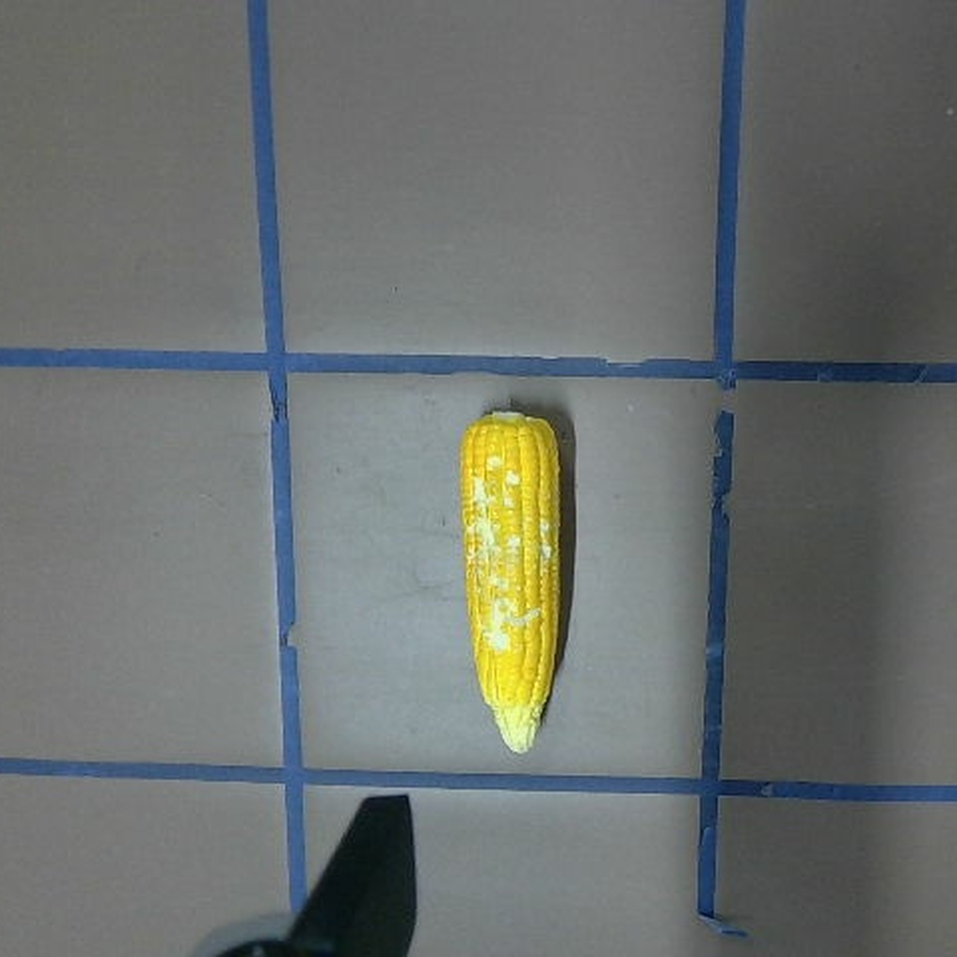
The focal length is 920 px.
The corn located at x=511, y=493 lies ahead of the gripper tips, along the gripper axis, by 311 millimetres.
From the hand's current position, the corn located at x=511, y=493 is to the left.
